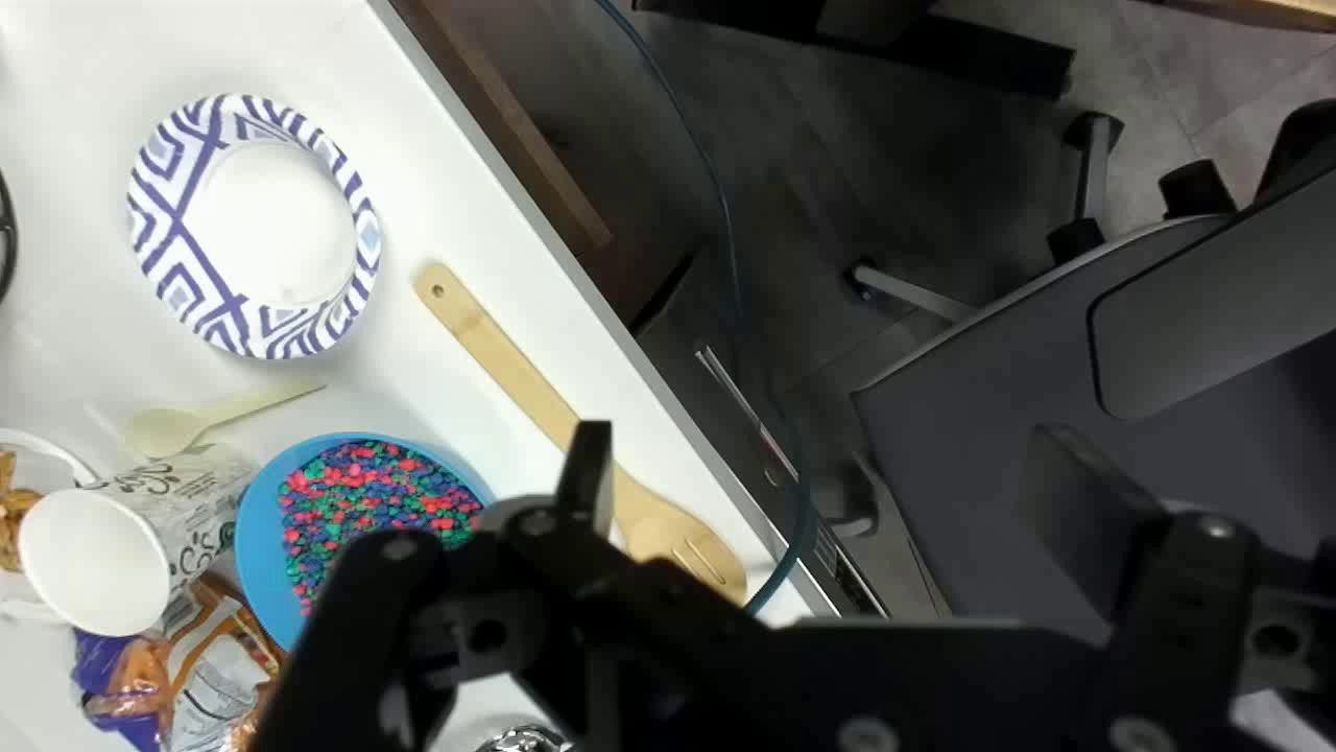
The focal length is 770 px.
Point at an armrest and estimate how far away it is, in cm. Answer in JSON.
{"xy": [1222, 302], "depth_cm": 45.9}
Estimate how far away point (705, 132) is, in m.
1.154
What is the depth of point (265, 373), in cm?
48.3
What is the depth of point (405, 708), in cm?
8.7
